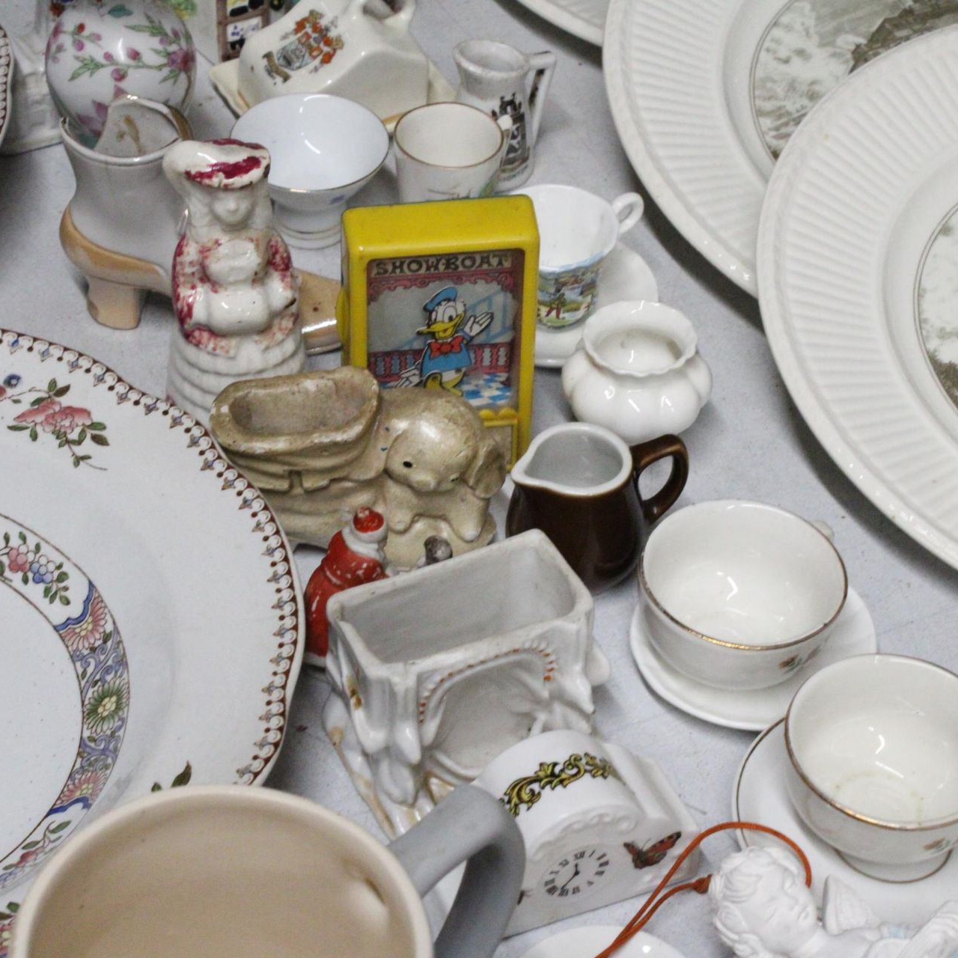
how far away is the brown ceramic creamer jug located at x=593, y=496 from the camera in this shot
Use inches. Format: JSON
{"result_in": 27.6}

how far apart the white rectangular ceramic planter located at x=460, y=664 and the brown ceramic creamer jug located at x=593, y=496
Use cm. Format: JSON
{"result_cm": 8.4}

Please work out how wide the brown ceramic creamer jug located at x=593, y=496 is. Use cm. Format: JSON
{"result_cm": 5.8}

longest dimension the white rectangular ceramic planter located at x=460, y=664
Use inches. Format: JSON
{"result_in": 3.5}

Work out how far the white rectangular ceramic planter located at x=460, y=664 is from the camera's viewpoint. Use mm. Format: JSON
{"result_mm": 650}

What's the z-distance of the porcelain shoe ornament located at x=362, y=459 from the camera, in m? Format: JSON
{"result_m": 0.712}

